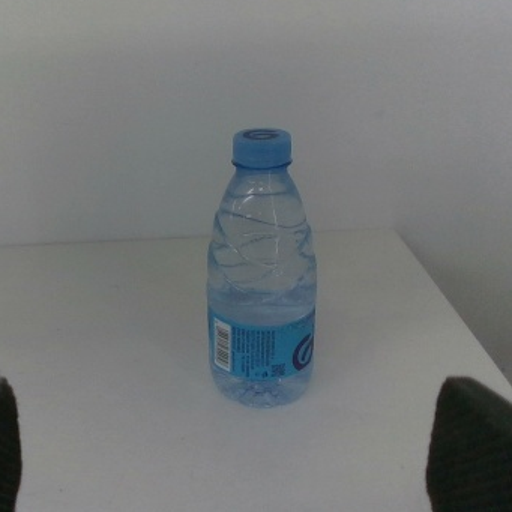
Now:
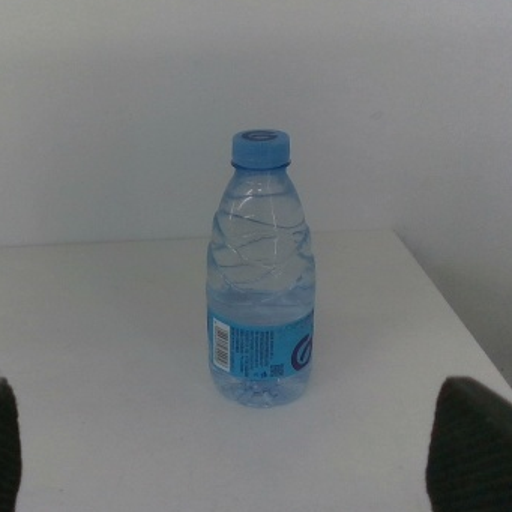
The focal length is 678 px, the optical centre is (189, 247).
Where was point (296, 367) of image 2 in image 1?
[297, 366]
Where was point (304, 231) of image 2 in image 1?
[305, 231]
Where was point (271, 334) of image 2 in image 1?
[272, 333]
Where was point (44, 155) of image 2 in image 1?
[44, 154]
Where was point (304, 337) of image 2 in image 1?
[305, 336]
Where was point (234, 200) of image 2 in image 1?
[235, 199]
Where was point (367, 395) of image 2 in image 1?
[368, 395]
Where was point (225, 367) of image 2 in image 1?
[227, 367]
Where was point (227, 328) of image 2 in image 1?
[228, 327]
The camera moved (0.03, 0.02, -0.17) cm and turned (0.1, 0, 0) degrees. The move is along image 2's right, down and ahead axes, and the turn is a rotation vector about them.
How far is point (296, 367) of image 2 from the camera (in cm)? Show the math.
Same point in image 1: (297, 366)
Lens distortion: small
Corrected for the turn = (297, 366) rotated by (-0.1, 0, 0) degrees = (297, 367)
Disparity in x = 297 − 296 = 1 px, too small to triangulate
Estimated depth ≈ 41.6 cm
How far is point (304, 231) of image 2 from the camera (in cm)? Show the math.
Same point in image 1: (305, 231)
Lens distortion: small
Corrected for the turn = (305, 231) rotated by (-0.1, 0, 0) degrees = (305, 232)
Disparity in x = 305 − 304 = 1 px, too small to triangulate
Estimated depth ≈ 40.5 cm
